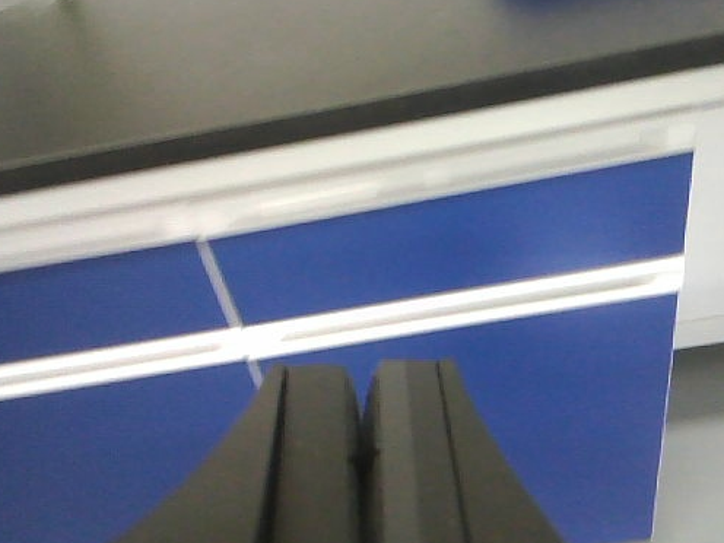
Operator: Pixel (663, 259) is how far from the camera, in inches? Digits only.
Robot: 23.9
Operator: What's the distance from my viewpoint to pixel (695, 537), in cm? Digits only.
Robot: 103.0
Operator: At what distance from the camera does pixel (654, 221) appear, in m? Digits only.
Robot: 0.579
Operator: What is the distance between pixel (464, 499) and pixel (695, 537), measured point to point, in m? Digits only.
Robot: 1.104
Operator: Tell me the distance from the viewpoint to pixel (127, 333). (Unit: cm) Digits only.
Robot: 62.3
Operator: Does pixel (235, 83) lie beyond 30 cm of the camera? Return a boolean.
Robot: true
